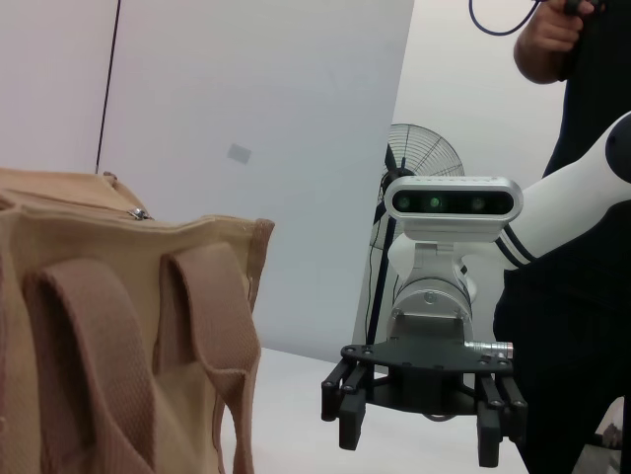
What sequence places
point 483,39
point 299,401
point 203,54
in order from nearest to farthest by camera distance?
1. point 299,401
2. point 203,54
3. point 483,39

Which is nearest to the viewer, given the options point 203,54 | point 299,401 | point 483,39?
point 299,401

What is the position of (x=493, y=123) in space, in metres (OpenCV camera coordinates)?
(0.841, -0.528, 2.755)

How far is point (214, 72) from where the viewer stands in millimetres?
845

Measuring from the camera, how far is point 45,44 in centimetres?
71.0

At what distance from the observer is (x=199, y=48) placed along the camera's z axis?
0.843m

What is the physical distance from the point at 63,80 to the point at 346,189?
392mm

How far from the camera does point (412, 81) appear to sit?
2755mm

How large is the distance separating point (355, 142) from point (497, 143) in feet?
6.930

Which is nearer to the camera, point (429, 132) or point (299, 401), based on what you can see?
point (299, 401)

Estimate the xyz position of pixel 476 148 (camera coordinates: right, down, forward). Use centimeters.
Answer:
(77.3, -41.9, 277.9)

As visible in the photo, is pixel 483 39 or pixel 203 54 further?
pixel 483 39

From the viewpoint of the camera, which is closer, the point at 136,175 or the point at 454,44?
the point at 136,175

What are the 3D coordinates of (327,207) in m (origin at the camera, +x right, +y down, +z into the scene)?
(0.027, -0.045, 0.851)

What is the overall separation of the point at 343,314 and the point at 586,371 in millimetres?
383

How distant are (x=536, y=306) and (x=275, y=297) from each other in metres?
0.405

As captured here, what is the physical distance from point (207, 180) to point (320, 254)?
19.6 centimetres

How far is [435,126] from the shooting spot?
9.116 ft

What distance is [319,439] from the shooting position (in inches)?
23.37

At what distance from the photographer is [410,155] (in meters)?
2.814

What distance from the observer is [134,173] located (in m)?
0.872

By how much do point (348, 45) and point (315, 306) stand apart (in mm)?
366

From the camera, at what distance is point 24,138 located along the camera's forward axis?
27.99 inches
